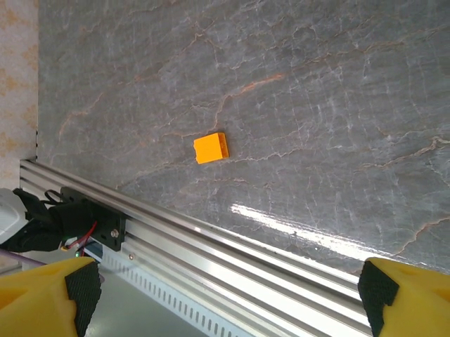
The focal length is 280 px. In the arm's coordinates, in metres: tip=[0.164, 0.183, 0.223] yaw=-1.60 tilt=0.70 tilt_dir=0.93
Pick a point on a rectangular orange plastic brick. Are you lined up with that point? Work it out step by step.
Rectangular orange plastic brick: pixel (211, 147)
Spot straight below the gripper: (351, 189)
Error right in the picture ≈ -0.155 m
Error up in the picture ≈ 0.039 m
Picture right, in the arm's axes = (cos(yaw), sin(yaw)) = (cos(-1.60), sin(-1.60)) = (-0.029, -1.000)
Picture up, in the arm's axes = (-sin(yaw), cos(yaw)) = (1.000, -0.029)
Move = error right · picture right + error up · picture up = -0.155 · (-0.029, -1.000) + 0.039 · (1.000, -0.029) = (0.043, 0.154) m
Target = tip + move = (0.164, 0.183) + (0.043, 0.154) = (0.207, 0.337) m
Distance to move = √(0.043² + 0.154²) = 0.160 m
Lined up (within 0.02 m)? 0.160 ≥ 0.02, so no
